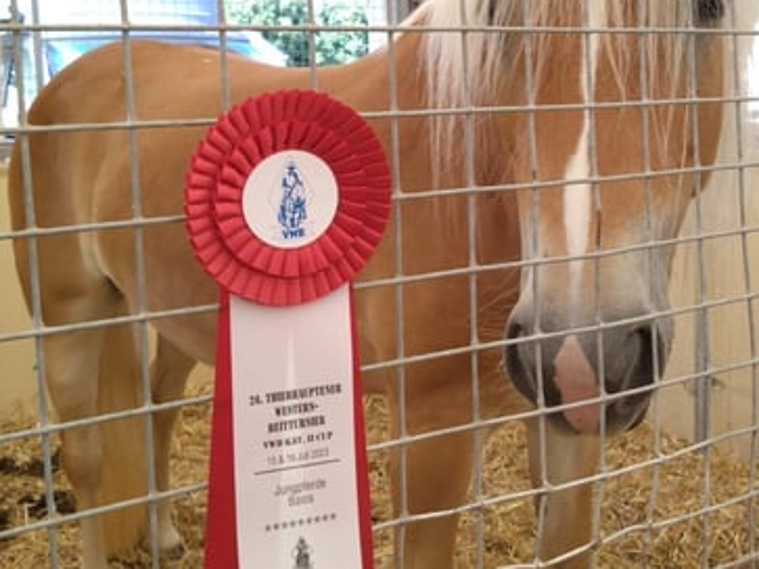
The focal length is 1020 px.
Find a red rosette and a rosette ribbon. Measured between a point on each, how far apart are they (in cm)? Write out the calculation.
Red rosette: at (245, 155), depth ≈ 47.8 cm
Rosette ribbon: at (287, 379), depth ≈ 48.9 cm
Offset in the image plane ≈ 10.9 cm
Depth offset = 48.9 − 47.8 = 1.1 cm
Straight-line distance = √(offset in the image plane² + depth offset²) = √(10.9² + 1.1²) = 11.0 cm
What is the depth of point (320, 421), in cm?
49.6
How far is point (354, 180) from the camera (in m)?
0.506
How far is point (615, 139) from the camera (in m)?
0.672
